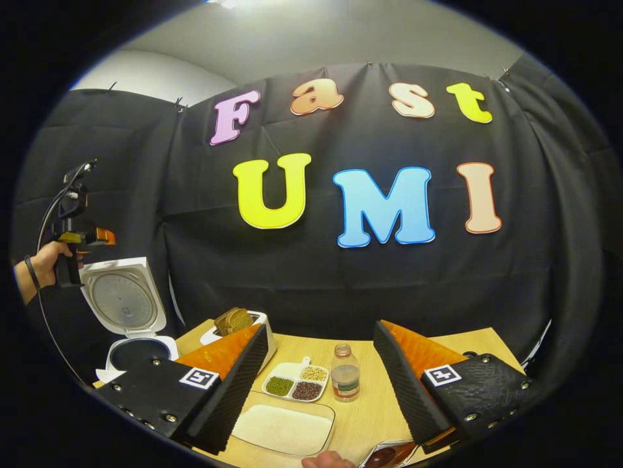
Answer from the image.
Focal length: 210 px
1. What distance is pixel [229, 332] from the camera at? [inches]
about 17.4 inches
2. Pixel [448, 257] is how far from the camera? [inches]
about 23.4 inches
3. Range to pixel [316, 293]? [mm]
about 720 millimeters
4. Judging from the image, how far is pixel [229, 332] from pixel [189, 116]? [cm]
about 115.6 centimeters
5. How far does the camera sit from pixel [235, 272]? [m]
about 0.801 meters
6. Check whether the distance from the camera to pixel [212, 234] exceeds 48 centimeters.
yep
